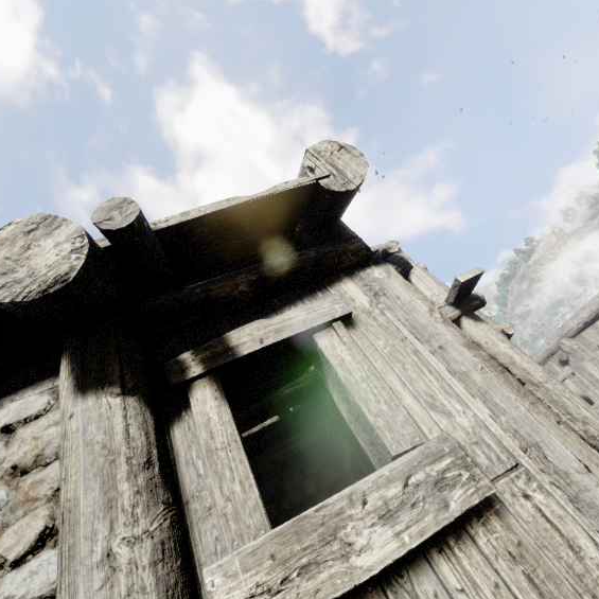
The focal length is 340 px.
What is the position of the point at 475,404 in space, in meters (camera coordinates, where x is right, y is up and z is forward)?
(1.05, -0.62, 2.09)

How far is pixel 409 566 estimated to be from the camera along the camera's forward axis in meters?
1.60

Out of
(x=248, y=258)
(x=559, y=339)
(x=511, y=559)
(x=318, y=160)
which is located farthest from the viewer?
(x=559, y=339)

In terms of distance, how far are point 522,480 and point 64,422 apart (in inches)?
97.8

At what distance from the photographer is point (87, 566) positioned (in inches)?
55.7

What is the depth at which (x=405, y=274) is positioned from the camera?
6.30m

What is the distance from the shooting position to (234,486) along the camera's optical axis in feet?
6.02

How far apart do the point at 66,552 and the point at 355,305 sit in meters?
2.15

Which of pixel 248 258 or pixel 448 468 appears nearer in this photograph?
pixel 448 468

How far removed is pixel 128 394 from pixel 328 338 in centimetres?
131

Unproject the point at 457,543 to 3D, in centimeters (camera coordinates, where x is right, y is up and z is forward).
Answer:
(73, -113, 165)

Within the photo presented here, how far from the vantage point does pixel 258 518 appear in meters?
1.73

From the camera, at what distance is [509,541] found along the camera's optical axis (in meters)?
1.65

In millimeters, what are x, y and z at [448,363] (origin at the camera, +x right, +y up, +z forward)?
(968, -407, 2246)

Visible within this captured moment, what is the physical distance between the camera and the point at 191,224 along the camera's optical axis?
2.44 m

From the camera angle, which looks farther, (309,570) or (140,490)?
(140,490)

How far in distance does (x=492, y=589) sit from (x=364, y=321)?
1.54 m

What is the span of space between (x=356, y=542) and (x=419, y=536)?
0.28 metres

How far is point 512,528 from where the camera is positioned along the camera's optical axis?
1.68 m

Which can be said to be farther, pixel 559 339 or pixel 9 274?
pixel 559 339

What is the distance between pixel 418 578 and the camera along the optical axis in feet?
5.14

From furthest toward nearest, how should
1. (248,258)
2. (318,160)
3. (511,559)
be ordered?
(248,258) > (318,160) > (511,559)

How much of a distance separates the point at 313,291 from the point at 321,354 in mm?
617
